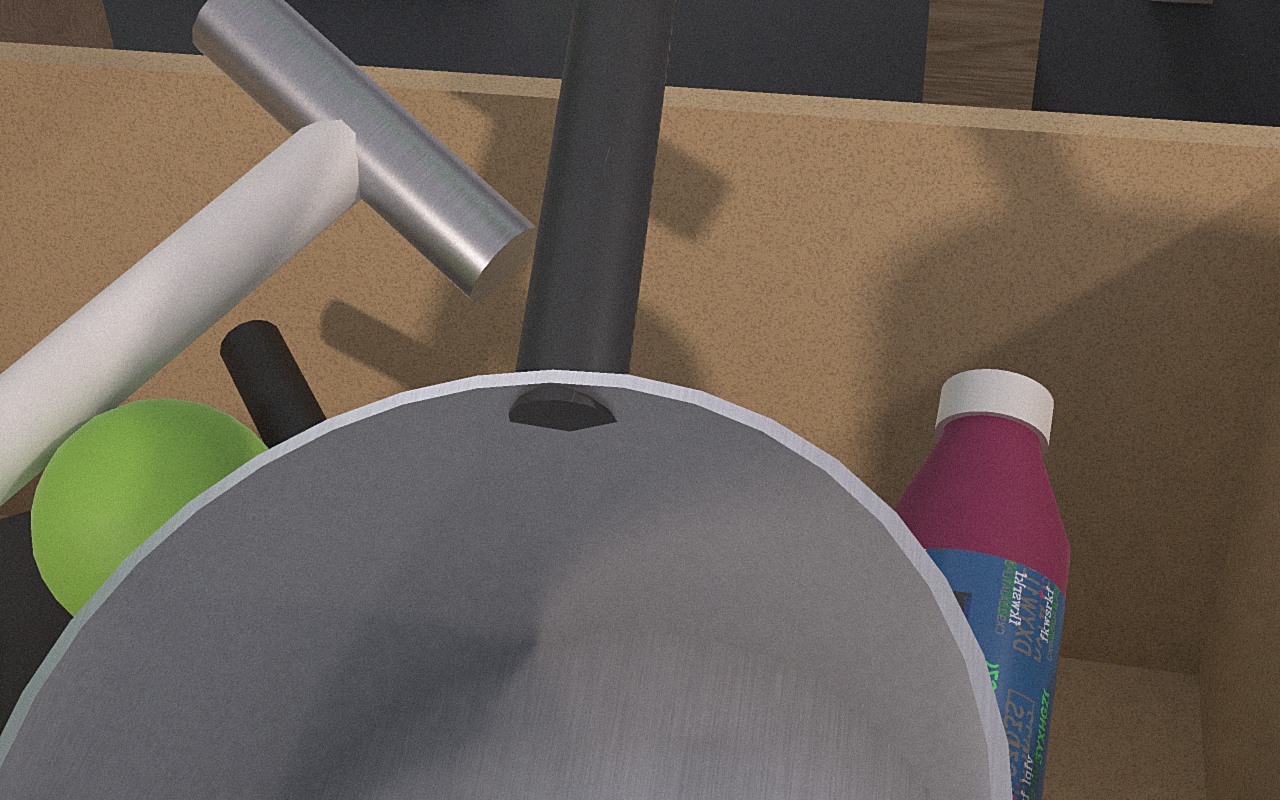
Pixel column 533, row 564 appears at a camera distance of thirty-four centimetres.
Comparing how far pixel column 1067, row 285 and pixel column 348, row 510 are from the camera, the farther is pixel column 1067, row 285.
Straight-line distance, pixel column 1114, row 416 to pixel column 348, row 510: thirty-one centimetres.
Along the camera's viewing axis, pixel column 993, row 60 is two hundred ten centimetres out.
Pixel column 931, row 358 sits fifty-four centimetres from the camera.
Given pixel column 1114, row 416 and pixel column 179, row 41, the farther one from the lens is pixel column 179, row 41.
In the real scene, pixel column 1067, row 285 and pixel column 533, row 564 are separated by twenty-four centimetres, point to point.
